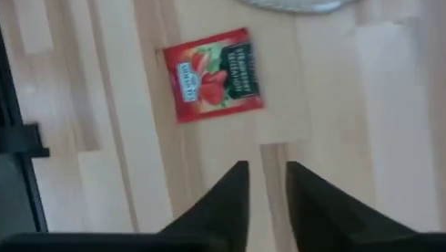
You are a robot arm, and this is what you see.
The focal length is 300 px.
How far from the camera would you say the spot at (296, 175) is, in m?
0.090
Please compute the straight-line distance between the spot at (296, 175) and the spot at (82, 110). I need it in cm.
24.8
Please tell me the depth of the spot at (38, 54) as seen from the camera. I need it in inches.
11.3
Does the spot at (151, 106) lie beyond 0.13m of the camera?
yes
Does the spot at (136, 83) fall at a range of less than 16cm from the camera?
no
